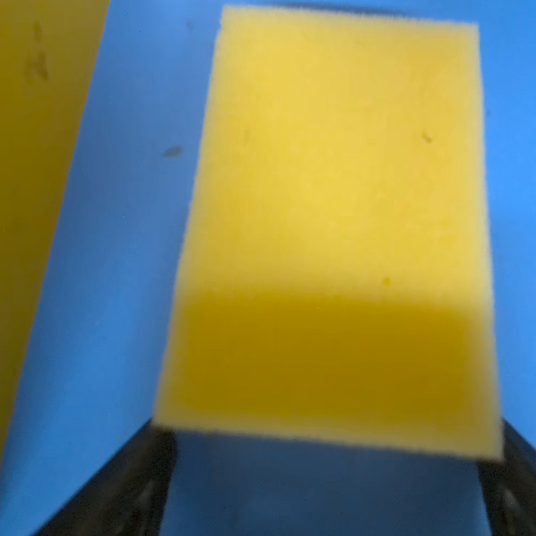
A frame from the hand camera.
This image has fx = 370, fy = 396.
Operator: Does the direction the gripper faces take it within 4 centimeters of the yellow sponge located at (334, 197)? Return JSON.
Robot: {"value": false}
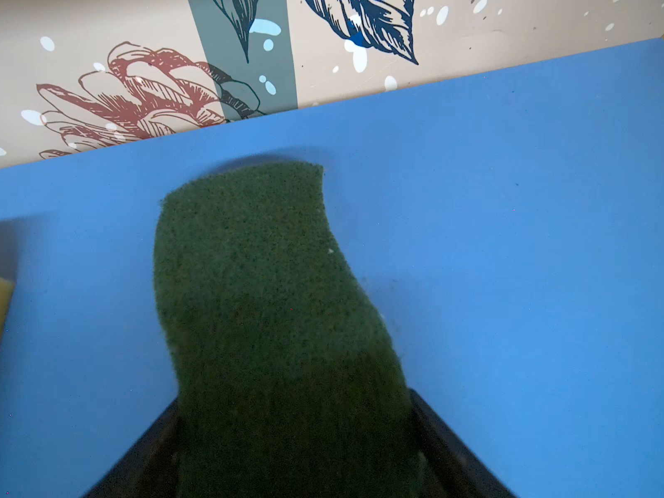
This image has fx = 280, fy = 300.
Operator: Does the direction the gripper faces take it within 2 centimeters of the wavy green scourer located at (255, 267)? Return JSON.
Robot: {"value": false}
